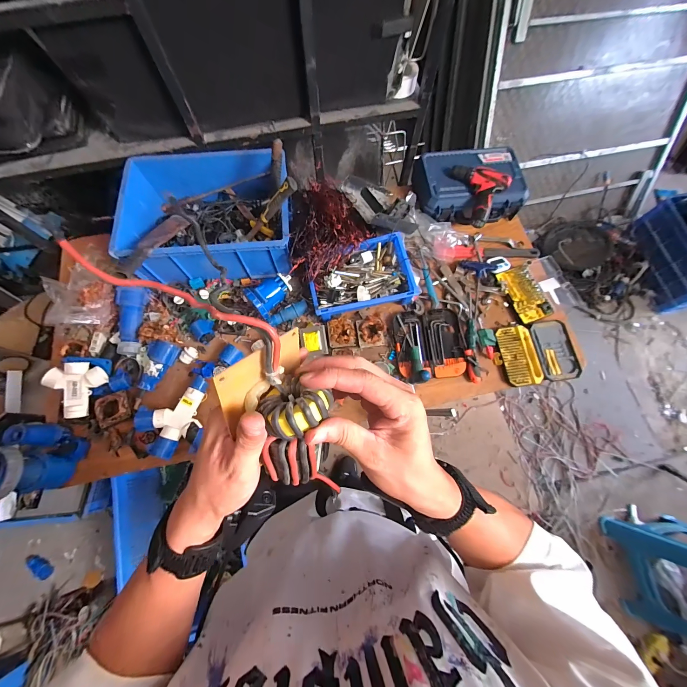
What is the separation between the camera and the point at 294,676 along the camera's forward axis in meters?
0.219

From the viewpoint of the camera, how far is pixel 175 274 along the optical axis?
2.878 feet

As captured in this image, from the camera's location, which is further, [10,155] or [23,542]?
[23,542]

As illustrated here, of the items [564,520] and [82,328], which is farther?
[564,520]

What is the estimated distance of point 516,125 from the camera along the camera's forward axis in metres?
1.534

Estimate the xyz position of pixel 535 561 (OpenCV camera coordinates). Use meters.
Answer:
(0.193, 0.219, 0.291)

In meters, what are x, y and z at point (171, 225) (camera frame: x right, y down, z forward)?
(-0.511, -0.352, 0.863)

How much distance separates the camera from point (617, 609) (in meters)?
1.452

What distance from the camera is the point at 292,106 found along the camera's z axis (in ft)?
3.015

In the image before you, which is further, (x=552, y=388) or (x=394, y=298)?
(x=552, y=388)

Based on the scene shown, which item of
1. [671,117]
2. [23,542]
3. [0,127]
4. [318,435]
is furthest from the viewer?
[671,117]

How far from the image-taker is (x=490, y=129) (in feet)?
4.950

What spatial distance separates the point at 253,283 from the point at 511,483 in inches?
61.27

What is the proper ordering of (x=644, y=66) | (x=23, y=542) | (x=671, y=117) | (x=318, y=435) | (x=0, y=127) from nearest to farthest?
1. (x=318, y=435)
2. (x=0, y=127)
3. (x=23, y=542)
4. (x=644, y=66)
5. (x=671, y=117)

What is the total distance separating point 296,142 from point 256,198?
42.6cm

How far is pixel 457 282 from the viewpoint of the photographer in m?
0.958

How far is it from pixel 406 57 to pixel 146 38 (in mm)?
692

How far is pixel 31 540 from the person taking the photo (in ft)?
4.331

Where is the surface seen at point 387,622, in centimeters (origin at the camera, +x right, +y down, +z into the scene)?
(3.7, 23.3, 24.2)

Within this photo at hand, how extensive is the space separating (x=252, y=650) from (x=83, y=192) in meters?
2.076

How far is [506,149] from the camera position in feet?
3.328

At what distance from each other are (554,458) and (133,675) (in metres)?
1.960

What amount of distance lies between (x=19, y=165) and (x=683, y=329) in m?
3.355
